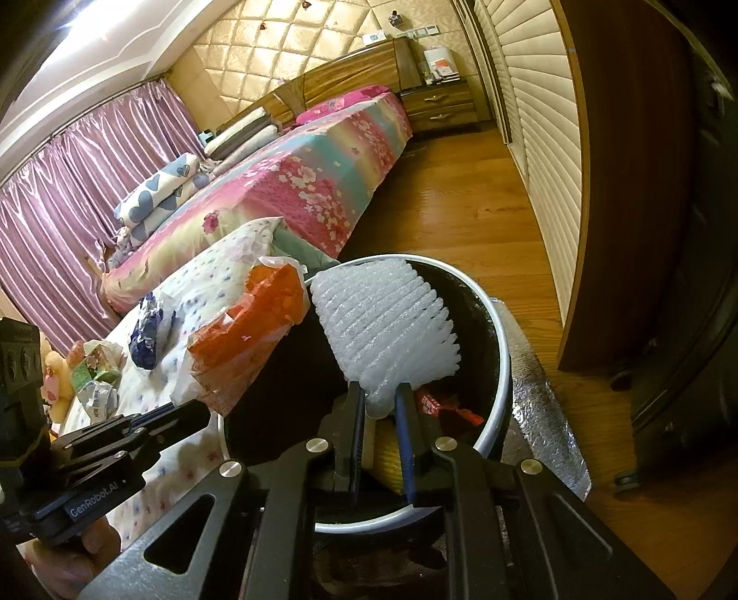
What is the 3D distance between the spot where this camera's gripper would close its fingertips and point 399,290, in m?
0.053

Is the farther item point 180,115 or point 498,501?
point 180,115

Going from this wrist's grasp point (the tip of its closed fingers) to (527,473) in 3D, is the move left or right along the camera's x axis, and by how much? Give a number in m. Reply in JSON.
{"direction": "right", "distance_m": 0.041}

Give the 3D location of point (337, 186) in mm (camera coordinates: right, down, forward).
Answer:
(-123, -429, 862)

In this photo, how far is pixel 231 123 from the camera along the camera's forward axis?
215.2 cm

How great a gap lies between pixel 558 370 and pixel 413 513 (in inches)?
22.03

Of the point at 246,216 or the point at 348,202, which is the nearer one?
the point at 246,216

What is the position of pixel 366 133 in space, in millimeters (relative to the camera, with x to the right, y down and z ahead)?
(-41, -836, 1102)

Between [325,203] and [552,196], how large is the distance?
64.1 centimetres

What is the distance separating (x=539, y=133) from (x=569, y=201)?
276mm

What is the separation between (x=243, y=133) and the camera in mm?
1466

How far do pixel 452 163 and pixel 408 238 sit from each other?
0.654 metres

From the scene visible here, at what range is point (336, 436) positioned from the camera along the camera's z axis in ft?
0.274

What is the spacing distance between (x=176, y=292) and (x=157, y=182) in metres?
1.572

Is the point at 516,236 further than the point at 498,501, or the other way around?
the point at 516,236

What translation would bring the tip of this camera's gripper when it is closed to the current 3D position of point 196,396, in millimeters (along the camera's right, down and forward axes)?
(-100, 8, 2)

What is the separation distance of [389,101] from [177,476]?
6.668ft

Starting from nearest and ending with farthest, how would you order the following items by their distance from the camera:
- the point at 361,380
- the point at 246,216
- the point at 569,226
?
the point at 361,380 < the point at 569,226 < the point at 246,216

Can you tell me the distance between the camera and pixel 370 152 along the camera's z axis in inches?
42.98

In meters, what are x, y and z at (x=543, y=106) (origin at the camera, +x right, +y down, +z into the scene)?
(0.369, -0.462, 0.412)

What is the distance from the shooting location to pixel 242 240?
0.331m

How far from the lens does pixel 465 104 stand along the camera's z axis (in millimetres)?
1481

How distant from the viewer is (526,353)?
361mm

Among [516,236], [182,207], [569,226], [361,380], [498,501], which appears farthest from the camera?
[182,207]

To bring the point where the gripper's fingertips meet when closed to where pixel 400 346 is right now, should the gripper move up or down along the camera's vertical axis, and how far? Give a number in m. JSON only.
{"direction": "up", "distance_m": 0.024}

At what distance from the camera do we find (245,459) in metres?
0.146

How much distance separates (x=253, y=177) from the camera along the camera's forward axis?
653 millimetres
